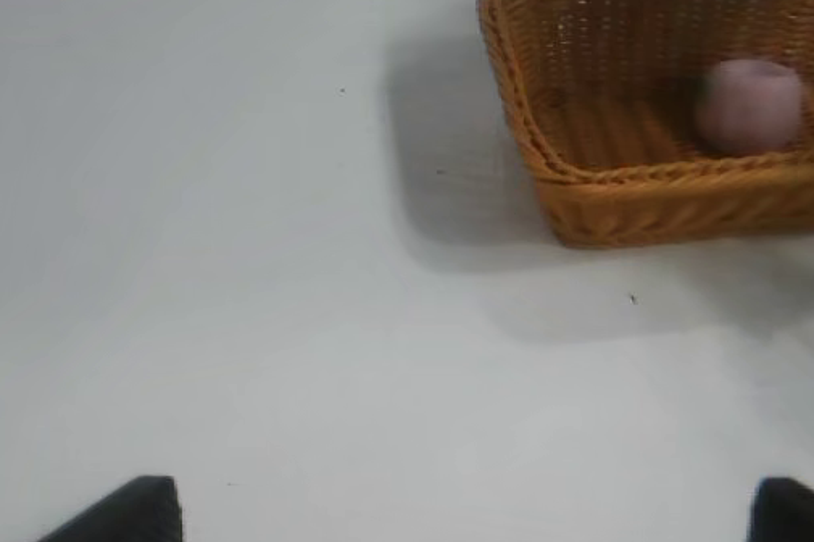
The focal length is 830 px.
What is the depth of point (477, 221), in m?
0.450
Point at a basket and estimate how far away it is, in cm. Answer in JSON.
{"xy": [656, 208], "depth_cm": 39.7}
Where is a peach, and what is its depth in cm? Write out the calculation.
Position in the image: (751, 104)
Edges: (697, 107), (801, 107)
Apparent span = 801 - 697 = 104 px
True span ~ 5.5 cm
Distance = focal length * true span / apparent span = 830 * 5.5 / 104 = 43.9 cm
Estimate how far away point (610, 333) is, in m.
0.408
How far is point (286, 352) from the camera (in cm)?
39.8
